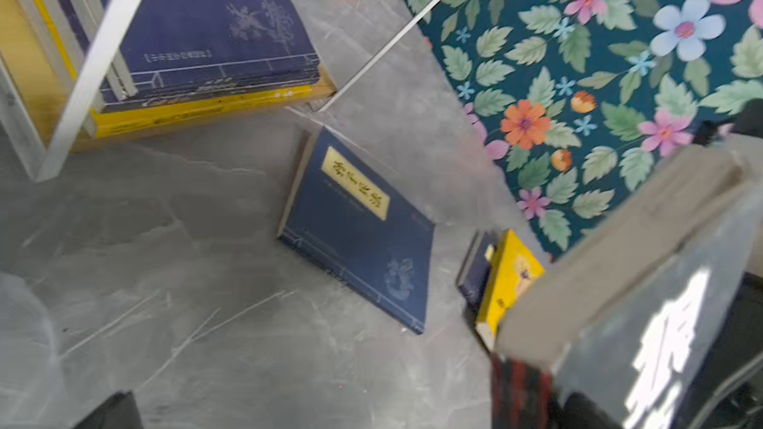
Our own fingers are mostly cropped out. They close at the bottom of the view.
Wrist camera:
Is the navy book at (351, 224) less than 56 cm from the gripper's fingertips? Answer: Yes
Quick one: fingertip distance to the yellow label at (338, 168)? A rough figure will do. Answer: About 36 cm
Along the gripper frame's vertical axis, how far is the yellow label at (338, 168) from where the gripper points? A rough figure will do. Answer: Down 11 cm
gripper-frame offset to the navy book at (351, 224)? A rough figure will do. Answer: Right 1 cm, down 15 cm, forward 30 cm
